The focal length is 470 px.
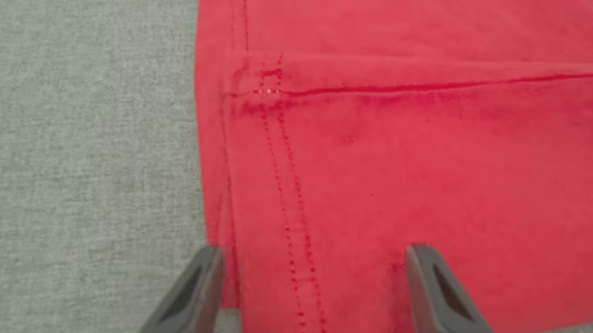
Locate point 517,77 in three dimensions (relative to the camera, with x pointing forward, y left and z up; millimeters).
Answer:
(148, -70, 29)

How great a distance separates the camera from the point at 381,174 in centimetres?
13.0

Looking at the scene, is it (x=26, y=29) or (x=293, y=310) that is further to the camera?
(x=26, y=29)

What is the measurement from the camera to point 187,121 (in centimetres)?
14.5

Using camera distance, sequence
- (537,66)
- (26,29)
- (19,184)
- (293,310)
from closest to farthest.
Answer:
(293,310)
(19,184)
(537,66)
(26,29)

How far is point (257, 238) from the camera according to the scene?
0.116 meters

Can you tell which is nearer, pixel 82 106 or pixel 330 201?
pixel 330 201

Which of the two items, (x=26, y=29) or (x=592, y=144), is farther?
(x=26, y=29)

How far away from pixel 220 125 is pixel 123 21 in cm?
6.7

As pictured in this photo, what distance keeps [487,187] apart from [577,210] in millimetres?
26

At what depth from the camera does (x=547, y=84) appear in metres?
0.148

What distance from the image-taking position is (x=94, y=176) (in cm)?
13.2

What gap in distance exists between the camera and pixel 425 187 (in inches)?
5.06

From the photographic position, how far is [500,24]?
0.579ft

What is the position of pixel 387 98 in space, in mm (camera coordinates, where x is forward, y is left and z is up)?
(146, -28, 21)

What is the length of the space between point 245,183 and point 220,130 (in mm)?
22

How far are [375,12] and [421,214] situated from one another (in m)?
0.088

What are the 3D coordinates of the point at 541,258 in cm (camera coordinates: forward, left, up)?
(11.7, -6.4, -2.4)

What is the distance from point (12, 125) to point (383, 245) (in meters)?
0.117

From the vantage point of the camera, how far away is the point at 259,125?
5.40 inches

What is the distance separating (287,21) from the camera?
17.0 centimetres

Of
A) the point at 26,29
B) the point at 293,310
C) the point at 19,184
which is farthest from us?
the point at 26,29

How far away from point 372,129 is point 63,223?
90 millimetres
